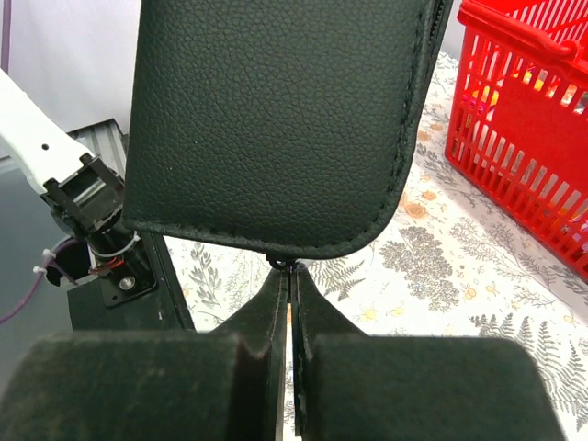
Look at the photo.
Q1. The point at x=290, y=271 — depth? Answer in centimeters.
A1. Looks like 13.1 centimeters.

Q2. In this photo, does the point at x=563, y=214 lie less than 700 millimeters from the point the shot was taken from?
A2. Yes

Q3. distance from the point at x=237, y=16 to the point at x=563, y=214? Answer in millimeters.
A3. It's about 471 millimeters.

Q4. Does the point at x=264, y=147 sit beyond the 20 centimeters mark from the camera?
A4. No

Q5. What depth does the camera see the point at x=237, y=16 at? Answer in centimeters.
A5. Roughly 10.2 centimeters from the viewpoint.

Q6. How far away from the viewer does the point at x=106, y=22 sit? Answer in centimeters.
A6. It's roughly 58.2 centimeters from the lens.

